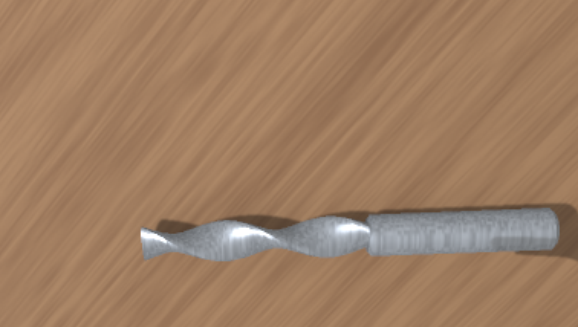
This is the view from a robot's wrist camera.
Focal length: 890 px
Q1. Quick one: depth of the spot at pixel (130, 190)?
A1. 217 mm

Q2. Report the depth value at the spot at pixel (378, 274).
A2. 229 mm

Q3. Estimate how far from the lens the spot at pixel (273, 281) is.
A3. 228 mm

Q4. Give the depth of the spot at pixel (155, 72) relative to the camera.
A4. 208 mm

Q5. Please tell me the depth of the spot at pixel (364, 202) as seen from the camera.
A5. 222 mm

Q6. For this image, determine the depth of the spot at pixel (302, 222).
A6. 221 mm

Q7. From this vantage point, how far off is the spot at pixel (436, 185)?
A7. 222 mm

